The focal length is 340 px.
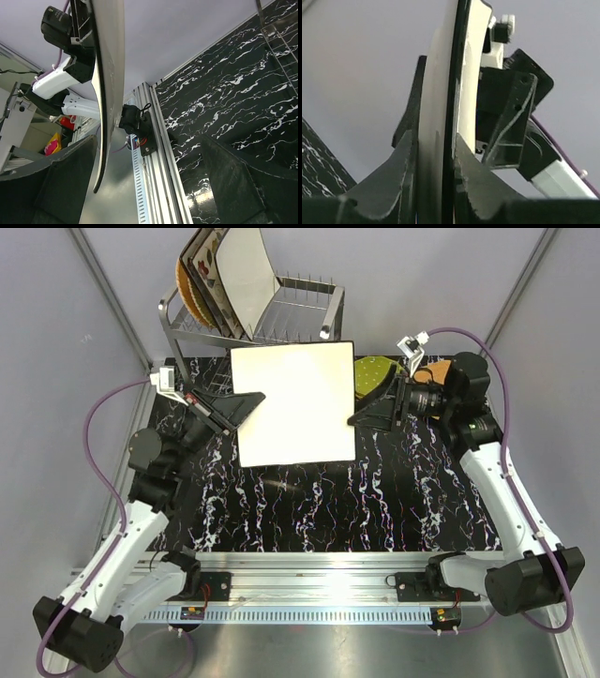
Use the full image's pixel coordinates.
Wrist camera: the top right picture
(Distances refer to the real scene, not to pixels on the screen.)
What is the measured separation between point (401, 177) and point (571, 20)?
0.795m

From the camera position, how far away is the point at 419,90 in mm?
376

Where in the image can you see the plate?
(461, 12)

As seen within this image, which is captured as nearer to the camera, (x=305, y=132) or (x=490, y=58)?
(x=490, y=58)

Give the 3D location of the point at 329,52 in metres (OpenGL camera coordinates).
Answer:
(-0.334, 0.163, -0.915)

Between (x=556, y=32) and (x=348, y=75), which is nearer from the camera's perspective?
(x=556, y=32)

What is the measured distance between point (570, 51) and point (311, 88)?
68.8cm

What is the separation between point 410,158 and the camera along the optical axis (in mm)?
108

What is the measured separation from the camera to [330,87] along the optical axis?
3.035 feet

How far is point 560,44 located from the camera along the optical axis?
80.2 centimetres

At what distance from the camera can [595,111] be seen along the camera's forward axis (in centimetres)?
80.5

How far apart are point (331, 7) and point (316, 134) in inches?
13.65

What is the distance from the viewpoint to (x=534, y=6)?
2.632ft

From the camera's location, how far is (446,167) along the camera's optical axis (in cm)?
11.0

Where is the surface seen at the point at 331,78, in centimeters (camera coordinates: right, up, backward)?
(-32.8, 9.1, -92.2)

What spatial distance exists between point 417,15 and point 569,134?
479 millimetres

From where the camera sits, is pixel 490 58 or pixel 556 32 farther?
pixel 556 32

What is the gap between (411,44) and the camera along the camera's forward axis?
87.5 cm
